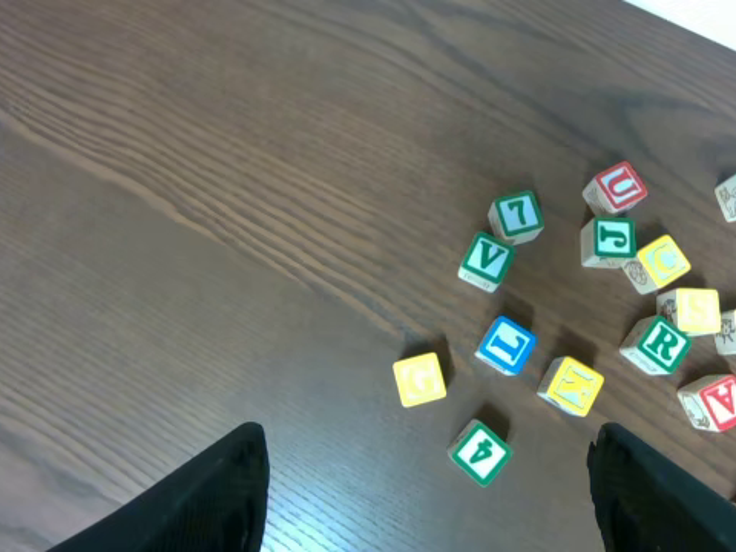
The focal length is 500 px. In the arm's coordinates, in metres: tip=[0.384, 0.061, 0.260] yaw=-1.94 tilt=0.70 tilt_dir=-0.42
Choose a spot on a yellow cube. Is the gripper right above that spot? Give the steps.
Yellow cube: at (419, 382)
Going straight down, the gripper lands at: (406, 413)
Gap right in the picture ≈ 0.008 m
Gap up in the picture ≈ 0.021 m
Picture right, in the arm's axes = (cos(yaw), sin(yaw)) = (cos(-1.94), sin(-1.94)) = (-0.361, -0.933)
Picture up, in the arm's axes = (-sin(yaw), cos(yaw)) = (0.933, -0.361)
Move = gap right · picture right + gap up · picture up = 0.008 · (-0.361, -0.933) + 0.021 · (0.933, -0.361) = (0.017, -0.015) m
Goal = tip + move = (0.384, 0.061) + (0.017, -0.015) = (0.401, 0.046) m
Length of the move = √(0.017² + (-0.015)²) = 0.023 m
Lined up (within 0.02 m)? 0.023 ≥ 0.02, so no
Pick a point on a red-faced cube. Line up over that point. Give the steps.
Red-faced cube: at (713, 397)
Going straight down, the gripper lands at: (406, 413)
Gap right in the picture ≈ 0.206 m
Gap up in the picture ≈ 0.012 m
Picture right, in the arm's axes = (cos(yaw), sin(yaw)) = (cos(-1.94), sin(-1.94)) = (-0.361, -0.933)
Picture up, in the arm's axes = (-sin(yaw), cos(yaw)) = (0.933, -0.361)
Move = gap right · picture right + gap up · picture up = 0.206 · (-0.361, -0.933) + 0.012 · (0.933, -0.361) = (-0.063, -0.197) m
Goal = tip + move = (0.384, 0.061) + (-0.063, -0.197) = (0.321, -0.136) m
Length of the move = √((-0.063)² + (-0.197)²) = 0.207 m
Lined up to begin with (within 0.02 m)? 0.207 ≥ 0.02, so no
